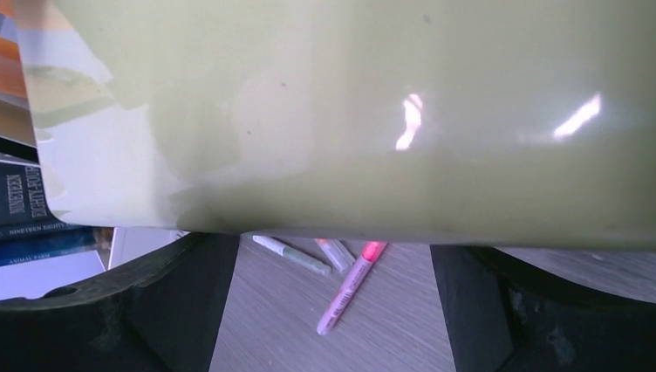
Input: The pink pen at 347,291 — depth, in centimeters? A rough figure will do.
Output: 28 centimeters
Input: The point at 426,102 — depth, in centimeters? A rough figure will do.
Output: 7 centimeters
Input: The point at 577,338 — depth, in centimeters? A rough figure will do.
Output: 6 centimeters
